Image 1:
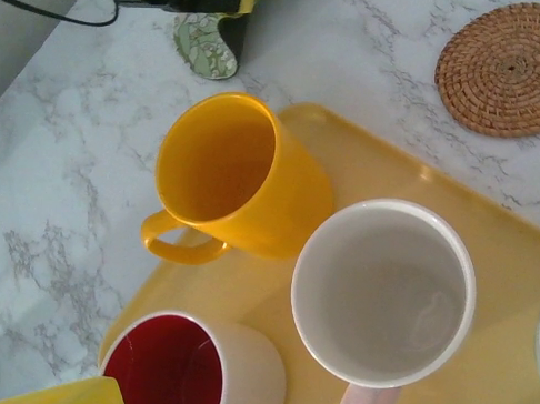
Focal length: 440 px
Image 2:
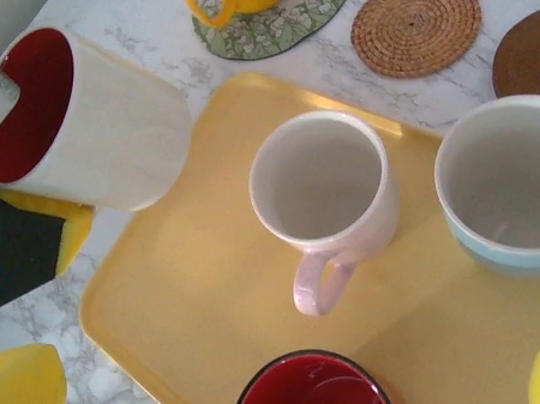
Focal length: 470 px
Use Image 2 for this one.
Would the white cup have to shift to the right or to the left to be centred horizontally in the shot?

right

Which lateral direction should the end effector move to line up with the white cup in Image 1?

right

